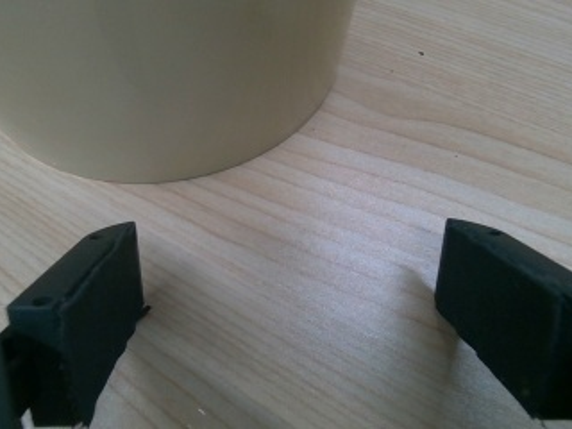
**Question:** Assess if the container wall at (129, 81) is at a larger distance from the camera than the point at (472, 50).
**Answer:** no

**Question:** Along the viewing direction, how far away is the point at (83, 211)?
**Answer:** 4.4 in

**Question:** Would you say the point at (201, 31) or the point at (218, 269) is farther from the camera?
**Answer:** the point at (218, 269)

**Question:** Depth of the point at (140, 193) from the viewer?
**Answer:** 4.5 in

**Question:** Between the point at (83, 211) and the container wall at (129, 81), how far is it?
**Answer:** 1.9 in

**Question:** Work out how far the point at (217, 345) is from the camera's viewpoint.
**Answer:** 3.7 in

**Question:** Along the viewing direction, how far away is the point at (136, 369)?
**Answer:** 3.6 in

